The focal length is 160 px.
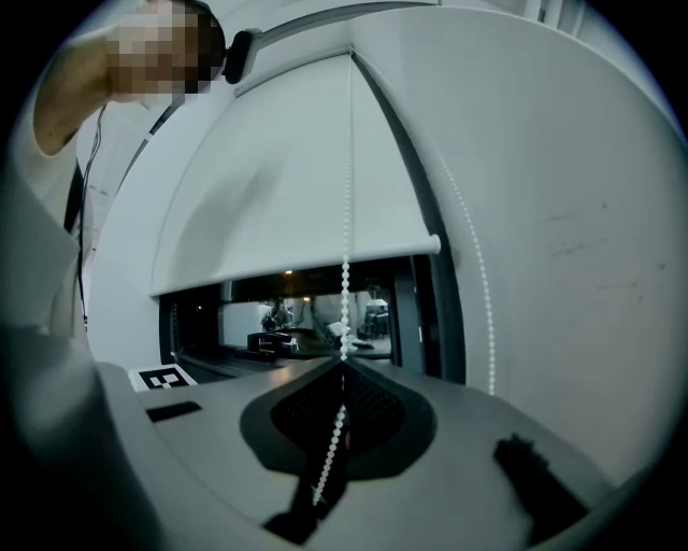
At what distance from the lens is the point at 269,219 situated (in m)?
0.252

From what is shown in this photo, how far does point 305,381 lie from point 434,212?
0.257 metres

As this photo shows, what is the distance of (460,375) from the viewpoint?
0.168 m

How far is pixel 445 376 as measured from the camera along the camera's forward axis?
17.3 cm

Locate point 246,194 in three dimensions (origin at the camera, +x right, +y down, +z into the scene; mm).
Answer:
(-203, -165, 282)

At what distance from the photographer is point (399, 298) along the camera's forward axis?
24.1cm

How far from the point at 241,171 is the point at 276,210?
198 millimetres

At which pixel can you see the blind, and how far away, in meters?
(280,183), 0.266 meters

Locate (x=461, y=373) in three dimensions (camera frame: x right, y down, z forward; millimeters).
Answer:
(152, 131, 168)

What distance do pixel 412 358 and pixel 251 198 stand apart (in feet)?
1.320

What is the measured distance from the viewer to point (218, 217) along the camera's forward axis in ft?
0.939

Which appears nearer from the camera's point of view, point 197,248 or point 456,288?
point 456,288

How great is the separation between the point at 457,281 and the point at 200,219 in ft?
1.751

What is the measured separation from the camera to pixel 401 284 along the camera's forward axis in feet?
0.802

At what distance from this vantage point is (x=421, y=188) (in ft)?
0.749

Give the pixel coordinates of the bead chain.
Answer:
(346,269)

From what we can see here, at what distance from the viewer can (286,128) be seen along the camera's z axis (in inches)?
12.55

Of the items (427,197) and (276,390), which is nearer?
(276,390)
